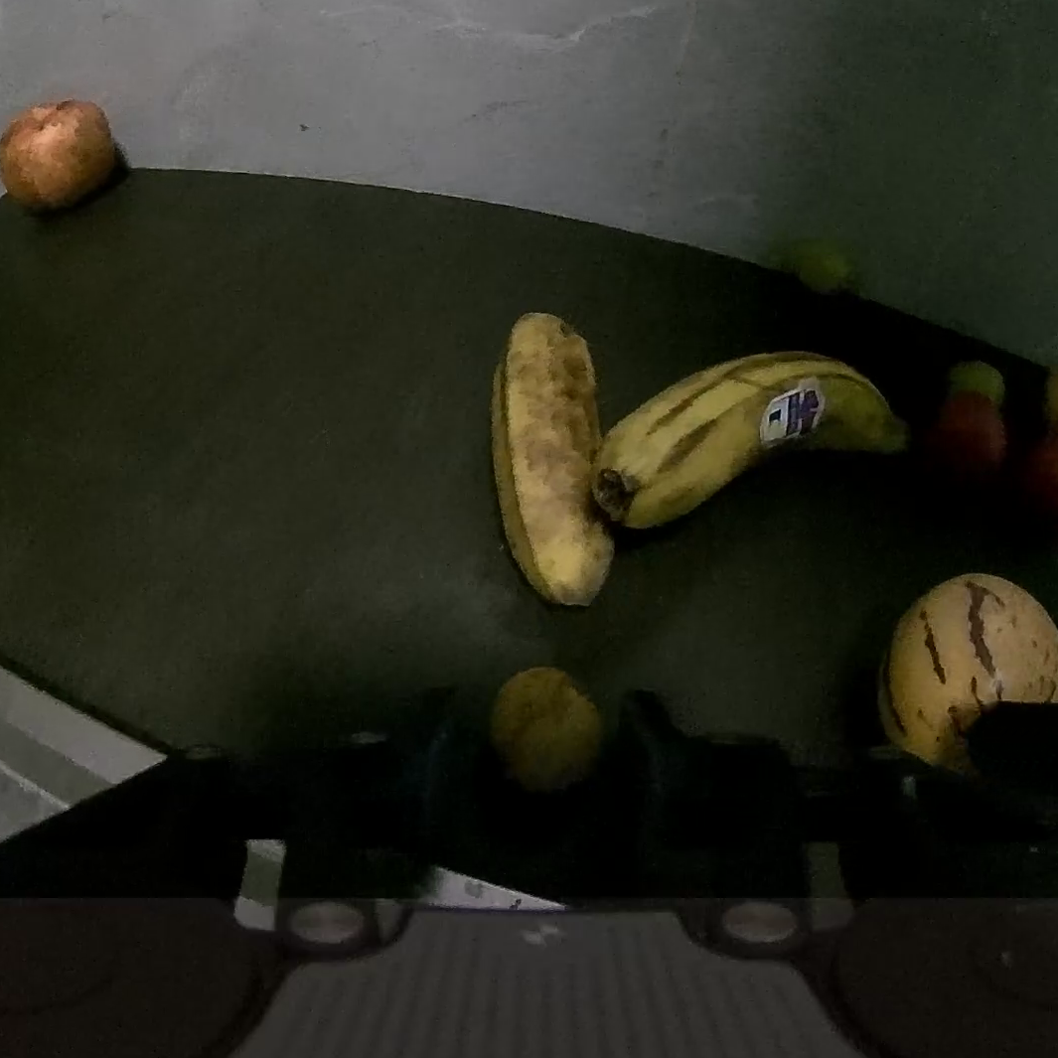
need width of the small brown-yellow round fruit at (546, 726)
0.023 metres
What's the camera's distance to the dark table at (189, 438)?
0.216 metres
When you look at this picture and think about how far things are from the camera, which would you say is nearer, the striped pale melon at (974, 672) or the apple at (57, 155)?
the striped pale melon
